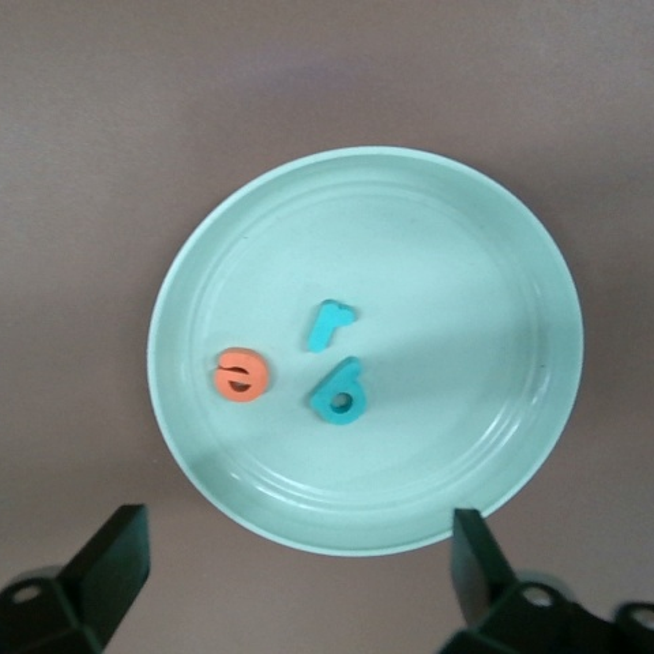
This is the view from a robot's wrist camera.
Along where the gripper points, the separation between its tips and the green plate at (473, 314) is 3.8 inches.
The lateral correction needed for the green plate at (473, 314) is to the right.
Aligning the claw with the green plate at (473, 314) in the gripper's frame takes 3.0 inches to the right and 2.2 inches up.
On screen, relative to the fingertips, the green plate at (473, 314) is higher.
